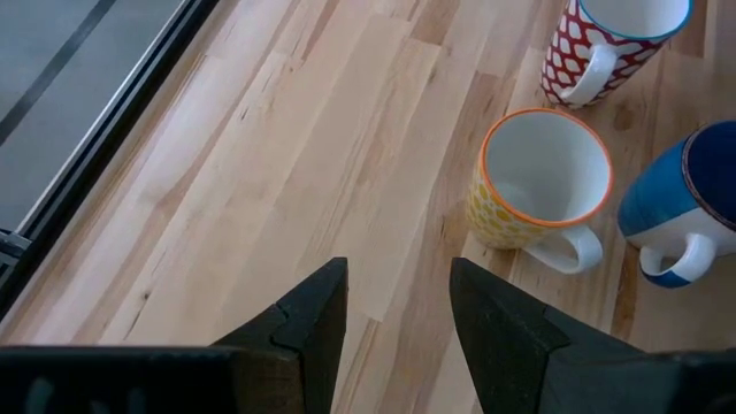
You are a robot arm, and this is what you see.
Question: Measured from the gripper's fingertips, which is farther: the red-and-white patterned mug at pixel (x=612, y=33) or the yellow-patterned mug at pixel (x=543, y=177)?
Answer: The red-and-white patterned mug

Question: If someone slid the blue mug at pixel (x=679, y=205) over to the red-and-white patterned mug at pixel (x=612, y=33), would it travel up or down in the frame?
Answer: Up

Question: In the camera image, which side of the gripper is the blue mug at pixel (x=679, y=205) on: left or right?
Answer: Right

